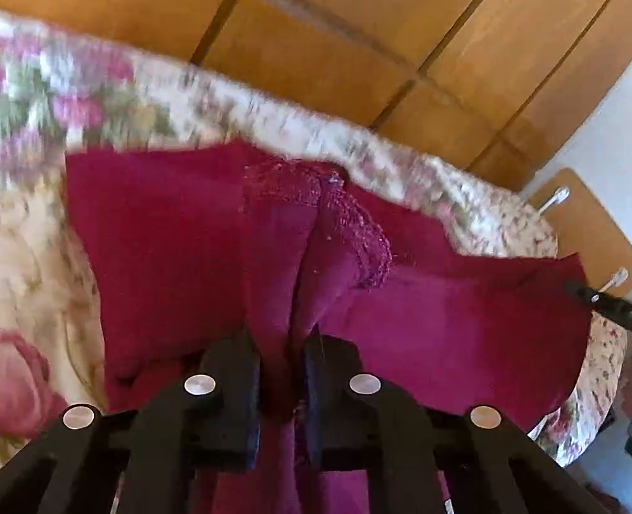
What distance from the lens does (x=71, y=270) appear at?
0.204 meters

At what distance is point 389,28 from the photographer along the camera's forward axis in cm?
57.4

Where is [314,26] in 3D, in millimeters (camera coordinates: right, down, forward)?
(4, -355, 529)

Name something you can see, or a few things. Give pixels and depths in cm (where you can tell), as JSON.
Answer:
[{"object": "wooden bedside panel", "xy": [593, 228], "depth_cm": 101.9}, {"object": "lace-trimmed neckline", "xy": [345, 228]}, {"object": "crimson garment", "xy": [180, 247], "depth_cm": 22.4}]

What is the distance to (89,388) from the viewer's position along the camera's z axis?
169 millimetres

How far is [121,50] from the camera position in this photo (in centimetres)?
38.2

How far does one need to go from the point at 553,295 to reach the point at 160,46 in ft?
1.926

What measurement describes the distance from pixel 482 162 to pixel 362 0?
64.0 cm

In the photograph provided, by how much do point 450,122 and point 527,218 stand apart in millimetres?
451

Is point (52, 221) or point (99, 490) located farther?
point (52, 221)

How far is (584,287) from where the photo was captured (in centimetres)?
33.2

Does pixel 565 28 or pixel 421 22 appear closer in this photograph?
pixel 421 22

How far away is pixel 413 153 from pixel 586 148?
79.8cm

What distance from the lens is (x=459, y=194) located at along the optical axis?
0.797 meters

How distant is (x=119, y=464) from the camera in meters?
0.065

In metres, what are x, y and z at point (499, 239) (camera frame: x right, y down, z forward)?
(0.414, -0.029, 0.812)

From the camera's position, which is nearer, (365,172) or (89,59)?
(89,59)

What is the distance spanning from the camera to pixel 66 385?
0.528 feet
